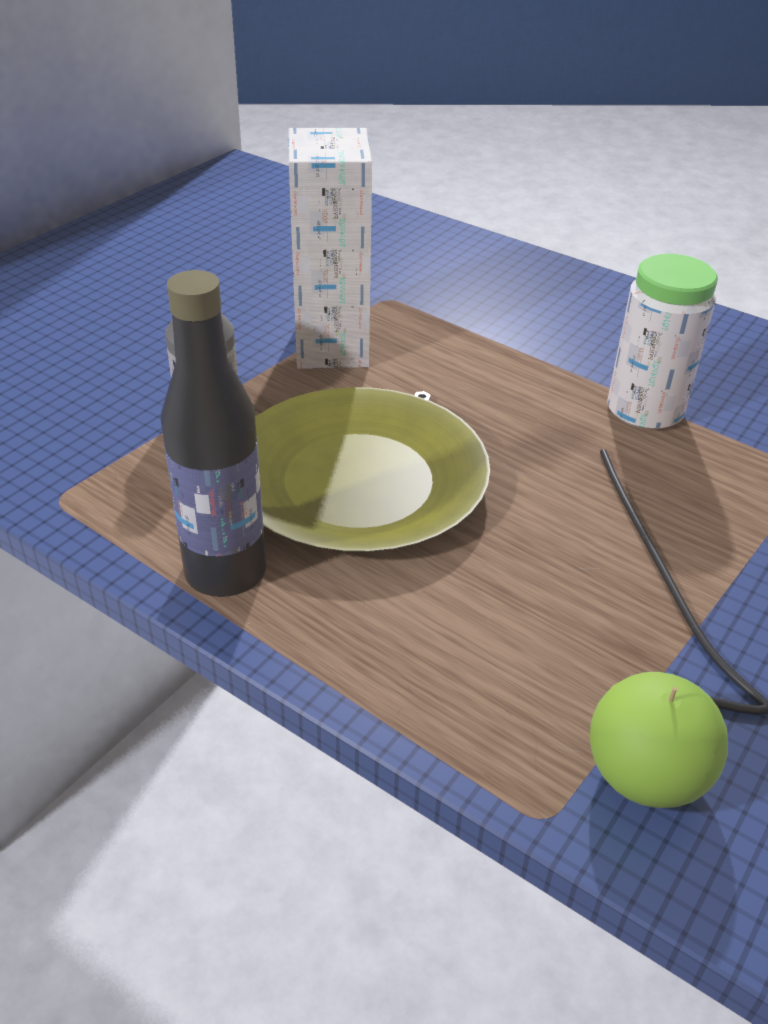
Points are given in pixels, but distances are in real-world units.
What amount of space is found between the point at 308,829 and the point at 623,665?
101.3 cm

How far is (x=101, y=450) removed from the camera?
832mm

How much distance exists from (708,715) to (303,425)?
1.397 ft

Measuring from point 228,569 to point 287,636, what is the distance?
0.063 metres

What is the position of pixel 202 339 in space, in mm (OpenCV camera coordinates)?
(-107, -102, 587)

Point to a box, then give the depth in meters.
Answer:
(331, 245), 0.852 meters

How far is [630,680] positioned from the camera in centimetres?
57.9

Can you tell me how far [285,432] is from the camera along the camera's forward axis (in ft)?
2.744

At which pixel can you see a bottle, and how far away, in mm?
(211,447), 621 mm

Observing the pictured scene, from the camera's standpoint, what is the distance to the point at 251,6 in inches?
147.72

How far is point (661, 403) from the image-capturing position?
2.779 feet

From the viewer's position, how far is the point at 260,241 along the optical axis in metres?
1.128

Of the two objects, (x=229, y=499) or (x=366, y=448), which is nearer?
(x=229, y=499)

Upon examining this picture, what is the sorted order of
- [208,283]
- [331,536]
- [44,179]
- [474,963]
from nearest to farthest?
[208,283] < [331,536] < [44,179] < [474,963]

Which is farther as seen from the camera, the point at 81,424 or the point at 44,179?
the point at 44,179

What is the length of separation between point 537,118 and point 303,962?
343.4cm

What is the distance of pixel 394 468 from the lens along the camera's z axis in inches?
32.13

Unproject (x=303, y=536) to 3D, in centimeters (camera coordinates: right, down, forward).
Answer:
(-5.9, 1.8, 72.9)

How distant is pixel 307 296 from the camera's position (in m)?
0.882
